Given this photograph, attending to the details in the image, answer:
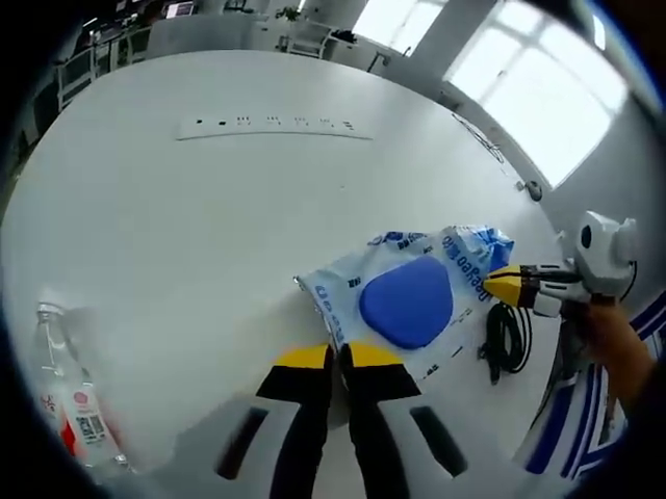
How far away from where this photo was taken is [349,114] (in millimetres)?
348

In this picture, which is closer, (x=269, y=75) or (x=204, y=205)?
(x=204, y=205)

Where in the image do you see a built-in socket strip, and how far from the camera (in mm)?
[273, 127], 244 mm

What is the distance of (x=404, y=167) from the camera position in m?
0.311

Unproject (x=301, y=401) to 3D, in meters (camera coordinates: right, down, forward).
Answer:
(-0.014, 0.057, 0.065)

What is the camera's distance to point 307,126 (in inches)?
10.73

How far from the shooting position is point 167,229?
0.132 metres

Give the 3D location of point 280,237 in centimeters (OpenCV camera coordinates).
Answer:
(-4.7, -0.8, 17.0)

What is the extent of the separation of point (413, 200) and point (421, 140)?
24.7 centimetres

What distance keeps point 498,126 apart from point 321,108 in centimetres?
219.0

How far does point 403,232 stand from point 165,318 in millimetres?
221

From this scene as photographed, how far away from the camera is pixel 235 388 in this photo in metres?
0.102

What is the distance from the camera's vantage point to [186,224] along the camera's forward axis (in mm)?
142

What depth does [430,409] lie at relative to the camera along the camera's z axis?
0.177 feet

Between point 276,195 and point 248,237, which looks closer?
point 248,237

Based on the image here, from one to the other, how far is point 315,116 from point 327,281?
273mm

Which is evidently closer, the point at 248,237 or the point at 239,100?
the point at 248,237

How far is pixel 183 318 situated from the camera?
0.110 metres
